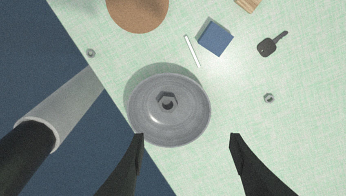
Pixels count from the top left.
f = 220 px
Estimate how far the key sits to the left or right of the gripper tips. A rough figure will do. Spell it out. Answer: right fifteen centimetres
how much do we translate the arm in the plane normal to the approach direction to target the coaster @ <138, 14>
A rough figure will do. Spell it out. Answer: left seven centimetres and up seven centimetres
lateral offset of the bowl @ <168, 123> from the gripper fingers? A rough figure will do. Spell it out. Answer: left two centimetres
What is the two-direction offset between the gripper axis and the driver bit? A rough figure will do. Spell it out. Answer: right two centimetres and up two centimetres
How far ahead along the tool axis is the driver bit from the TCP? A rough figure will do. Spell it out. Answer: twenty-three centimetres
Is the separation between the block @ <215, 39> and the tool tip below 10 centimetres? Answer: no
